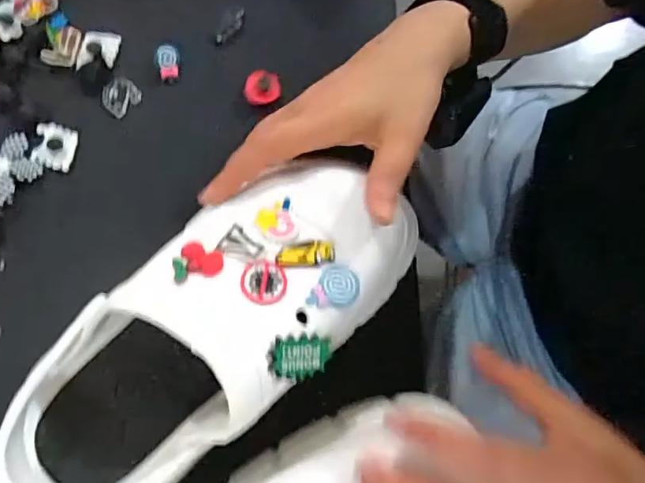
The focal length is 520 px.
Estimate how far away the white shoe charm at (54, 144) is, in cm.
37.2
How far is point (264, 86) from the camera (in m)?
0.371
